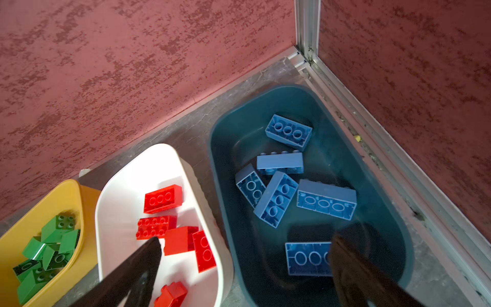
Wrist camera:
Question: Which way in the image would the small light-blue brick @ (249,183) need to slide to cover the blue lego @ (330,199), right or left?
a: right
b: left
Answer: a

Question: With x increasing rightward in the image, would sorting the list [the blue lego @ (330,199), the small light-blue brick @ (249,183)] by ascending x leave it unchanged?
a: no
b: yes
Answer: a

Question: Once the picture is rotated 180 degrees, which would have the larger top-origin y pixel value, the small blue brick @ (285,130) or the blue lego @ (330,199)?
a: the small blue brick
b: the blue lego
Answer: a

